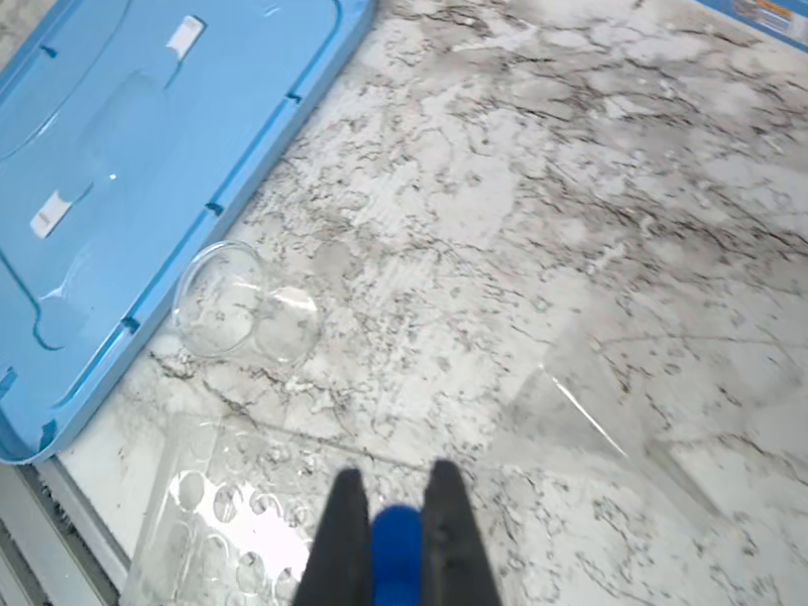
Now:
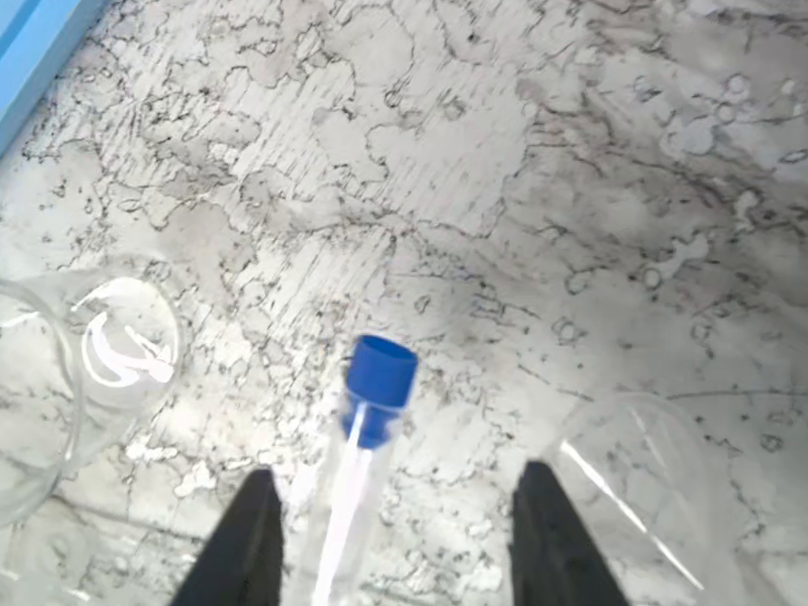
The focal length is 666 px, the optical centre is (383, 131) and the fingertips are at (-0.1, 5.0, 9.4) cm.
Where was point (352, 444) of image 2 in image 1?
[412, 378]
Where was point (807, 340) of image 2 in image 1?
[690, 303]
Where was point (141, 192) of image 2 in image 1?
[303, 238]
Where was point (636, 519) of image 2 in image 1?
[591, 419]
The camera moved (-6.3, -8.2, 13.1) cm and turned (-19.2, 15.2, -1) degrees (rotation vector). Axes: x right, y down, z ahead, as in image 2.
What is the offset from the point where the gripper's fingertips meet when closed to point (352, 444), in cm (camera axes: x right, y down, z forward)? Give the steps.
Match in image 1: (412, 378)
Lens distortion: small
Without the rotation = (412, 378) rotated by (19.2, -15.2, 1) degrees = (233, 145)
Disparity in y = 145 - 444 = -299 px
Pixels from centre = 145 - 131 = 14 px
Depth = (focal length * move down - pixels from centre * move ahead) / disparity = (666 * (-8.2) - 14 * 13.1) / (-299) = (-5461.2 - 183.4) / (-299) = -5644.6 / (-299) = 18.9 cm
Right of the camera: about -0.9 cm
Down from the camera: about 8.3 cm
Offset = (right, down, depth) - fingertips = (-0.9, 8.3, 18.9) - (-0.1, 5.0, 9.4) = (-0.8, 3.3, 9.5) cm
Would the fingertips close on that exact spot? no
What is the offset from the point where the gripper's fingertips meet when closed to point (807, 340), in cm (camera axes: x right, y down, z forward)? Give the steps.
Match in image 1: (690, 303)
Lens distortion: small
Without the rotation = (690, 303) rotated by (19.2, -15.2, 1) degrees = (488, 74)
Disparity in x = 488 - 807 = -319 px
Pixels from centre = 488 - 383 = 105 px
Depth = (focal length * move right - pixels from centre * move ahead) / disparity = (666 * (-6.3) - 105 * 13.1) / (-319) = (-4195.8 - 1375.5) / (-319) = -5571.3 / (-319) = 17.5 cm
Right of the camera: about 11.2 cm
Down from the camera: about 5.2 cm
Offset = (right, down, depth) - fingertips = (11.2, 5.2, 17.5) - (-0.1, 5.0, 9.4) = (11.3, 0.2, 8.1) cm
Would the fingertips close on that exact spot? no
